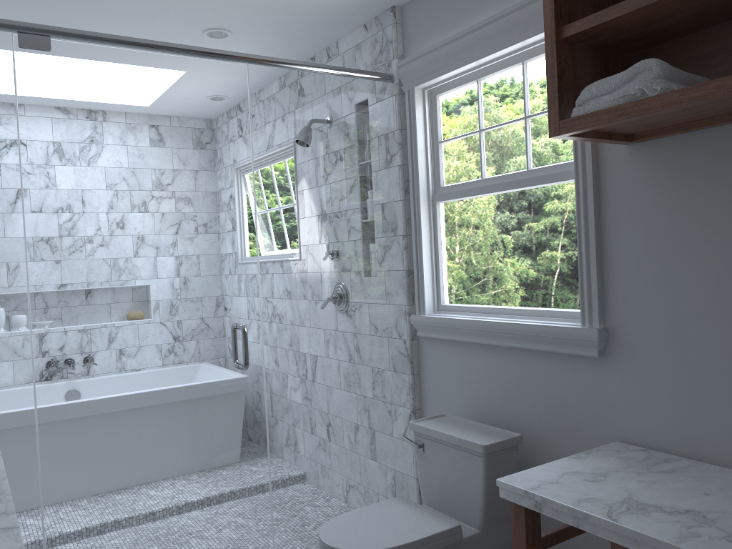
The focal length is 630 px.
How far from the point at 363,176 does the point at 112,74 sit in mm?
3063

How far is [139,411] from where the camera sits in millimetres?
5131

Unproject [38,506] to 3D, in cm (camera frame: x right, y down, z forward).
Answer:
(-242, 171, 467)

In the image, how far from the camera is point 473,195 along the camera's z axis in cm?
263

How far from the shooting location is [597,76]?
185 centimetres

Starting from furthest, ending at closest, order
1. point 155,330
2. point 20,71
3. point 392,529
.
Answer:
1. point 20,71
2. point 155,330
3. point 392,529

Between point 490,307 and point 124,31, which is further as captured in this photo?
point 124,31

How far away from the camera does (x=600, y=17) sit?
1649 millimetres

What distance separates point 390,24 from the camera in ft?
9.59

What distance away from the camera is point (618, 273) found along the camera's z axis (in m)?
2.03

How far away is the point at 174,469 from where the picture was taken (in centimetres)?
516

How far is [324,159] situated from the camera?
6577 millimetres

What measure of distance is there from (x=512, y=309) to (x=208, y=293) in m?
4.70

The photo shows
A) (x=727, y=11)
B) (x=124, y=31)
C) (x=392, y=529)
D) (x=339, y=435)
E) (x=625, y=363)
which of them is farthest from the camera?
(x=339, y=435)

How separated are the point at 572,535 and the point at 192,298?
526 cm

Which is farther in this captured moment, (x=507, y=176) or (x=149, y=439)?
(x=149, y=439)

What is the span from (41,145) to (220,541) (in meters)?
4.45

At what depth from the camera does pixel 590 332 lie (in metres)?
2.07

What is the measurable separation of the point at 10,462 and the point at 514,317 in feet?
13.4

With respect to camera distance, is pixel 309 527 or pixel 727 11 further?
pixel 309 527

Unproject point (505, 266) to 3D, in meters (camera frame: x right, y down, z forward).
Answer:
(3.14, -0.17, 14.31)

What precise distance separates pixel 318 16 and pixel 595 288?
6.01 feet

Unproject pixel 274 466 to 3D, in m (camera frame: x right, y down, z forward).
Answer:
(-0.79, 1.67, 5.53)
